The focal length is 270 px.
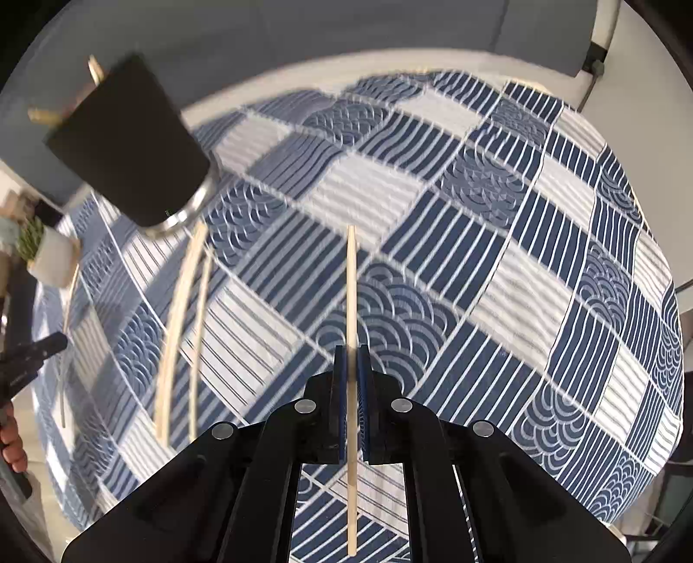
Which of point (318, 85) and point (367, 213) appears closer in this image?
point (367, 213)

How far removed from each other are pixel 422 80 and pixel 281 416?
357mm

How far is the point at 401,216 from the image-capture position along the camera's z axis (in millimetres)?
192

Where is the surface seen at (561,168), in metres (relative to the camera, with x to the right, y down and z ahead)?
(0.228, -0.127, 0.191)

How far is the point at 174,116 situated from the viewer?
0.155 metres

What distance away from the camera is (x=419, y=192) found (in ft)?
0.644

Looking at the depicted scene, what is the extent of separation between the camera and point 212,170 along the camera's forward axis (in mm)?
226

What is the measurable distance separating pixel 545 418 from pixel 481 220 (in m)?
0.158

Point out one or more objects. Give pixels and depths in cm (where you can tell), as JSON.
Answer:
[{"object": "cup", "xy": [130, 143]}, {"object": "pot", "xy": [52, 260]}, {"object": "loose sticks", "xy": [177, 320], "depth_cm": 18.7}]

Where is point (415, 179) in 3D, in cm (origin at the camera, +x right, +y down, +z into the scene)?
(5.7, -8.9, 20.0)

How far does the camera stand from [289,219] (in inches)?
7.98

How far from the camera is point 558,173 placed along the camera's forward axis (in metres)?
0.190

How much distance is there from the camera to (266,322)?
0.179 m

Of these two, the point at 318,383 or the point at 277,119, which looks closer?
the point at 318,383

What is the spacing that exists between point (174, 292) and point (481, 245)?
0.252 meters

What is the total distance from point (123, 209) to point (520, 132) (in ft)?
1.345

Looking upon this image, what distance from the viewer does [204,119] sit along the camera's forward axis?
10.82 inches

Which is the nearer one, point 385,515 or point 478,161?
point 385,515
